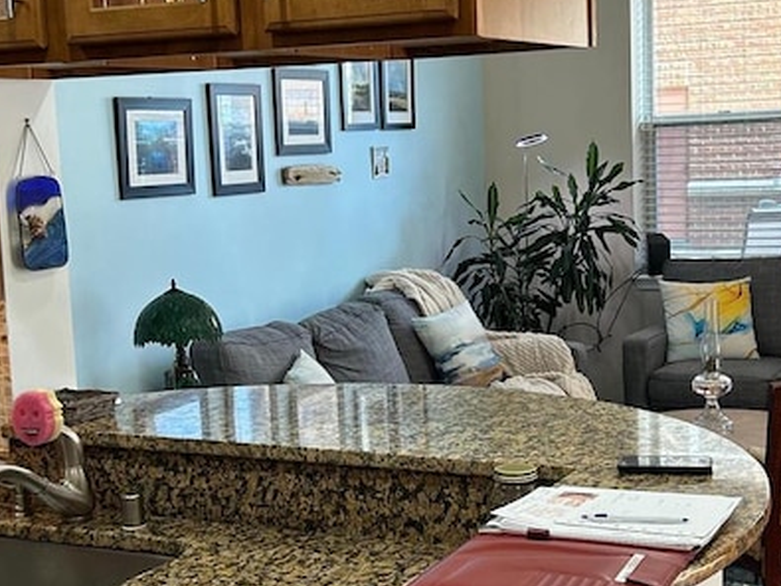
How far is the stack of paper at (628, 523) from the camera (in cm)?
206.0
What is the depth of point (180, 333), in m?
4.441
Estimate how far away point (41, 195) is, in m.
2.879
